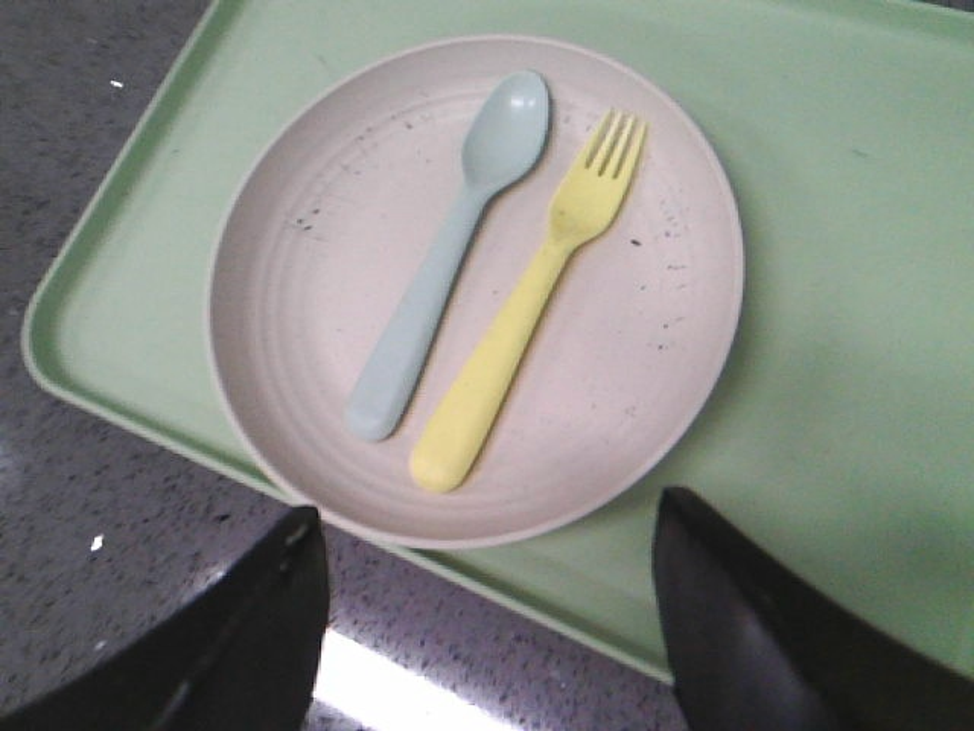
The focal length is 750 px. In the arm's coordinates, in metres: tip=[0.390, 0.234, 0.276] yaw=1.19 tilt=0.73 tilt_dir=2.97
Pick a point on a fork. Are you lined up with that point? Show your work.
Fork: at (589, 197)
Where the gripper would land if lowered straight down: (586, 591)
Error right in the picture ≈ 0.012 m
Error up in the picture ≈ 0.148 m
Picture right, in the arm's axes = (cos(yaw), sin(yaw)) = (cos(1.19), sin(1.19)) = (0.372, 0.928)
Picture up, in the arm's axes = (-sin(yaw), cos(yaw)) = (-0.928, 0.372)
Move = error right × picture right + error up × picture up = 0.012 × (0.372, 0.928) + 0.148 × (-0.928, 0.372) = (-0.133, 0.066) m
Goal = tip + move = (0.390, 0.234) + (-0.133, 0.066) = (0.257, 0.300) m
Distance to move = √((-0.133)² + 0.066²) = 0.148 m
Lined up (within 0.02 m)? 0.148 ≥ 0.02, so no
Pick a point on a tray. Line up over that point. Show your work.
Tray: at (827, 442)
Where the gripper would land if lowered straight down: (586, 591)
Error right in the picture ≈ 0.086 m
Error up in the picture ≈ 0.046 m
Picture right, in the arm's axes = (cos(yaw), sin(yaw)) = (cos(1.19), sin(1.19)) = (0.372, 0.928)
Picture up, in the arm's axes = (-sin(yaw), cos(yaw)) = (-0.928, 0.372)
Move = error right × picture right + error up × picture up = 0.086 × (0.372, 0.928) + 0.046 × (-0.928, 0.372) = (-0.011, 0.097) m
Goal = tip + move = (0.390, 0.234) + (-0.011, 0.097) = (0.379, 0.331) m
Distance to move = √((-0.011)² + 0.097²) = 0.098 m
Lined up before the move (within 0.02 m)? 0.098 ≥ 0.02, so no
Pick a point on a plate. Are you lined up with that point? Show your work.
Plate: at (340, 209)
Where the gripper would land if lowered straight down: (586, 591)
Error right in the picture ≈ -0.094 m
Error up in the picture ≈ 0.159 m
Picture right, in the arm's axes = (cos(yaw), sin(yaw)) = (cos(1.19), sin(1.19)) = (0.372, 0.928)
Picture up, in the arm's axes = (-sin(yaw), cos(yaw)) = (-0.928, 0.372)
Move = error right × picture right + error up × picture up = -0.094 × (0.372, 0.928) + 0.159 × (-0.928, 0.372) = (-0.183, -0.028) m
Goal = tip + move = (0.390, 0.234) + (-0.183, -0.028) = (0.207, 0.206) m
Distance to move = √((-0.183)² + (-0.028)²) = 0.185 m
Lined up (within 0.02 m)? 0.185 ≥ 0.02, so no
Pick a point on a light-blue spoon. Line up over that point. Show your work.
Light-blue spoon: at (509, 130)
Where the gripper would land if lowered straight down: (586, 591)
Error right in the picture ≈ -0.018 m
Error up in the picture ≈ 0.182 m
Picture right, in the arm's axes = (cos(yaw), sin(yaw)) = (cos(1.19), sin(1.19)) = (0.372, 0.928)
Picture up, in the arm's axes = (-sin(yaw), cos(yaw)) = (-0.928, 0.372)
Move = error right × picture right + error up × picture up = -0.018 × (0.372, 0.928) + 0.182 × (-0.928, 0.372) = (-0.176, 0.051) m
Goal = tip + move = (0.390, 0.234) + (-0.176, 0.051) = (0.214, 0.285) m
Distance to move = √((-0.176)² + 0.051²) = 0.183 m
Lined up before the move (within 0.02 m)? 0.183 ≥ 0.02, so no
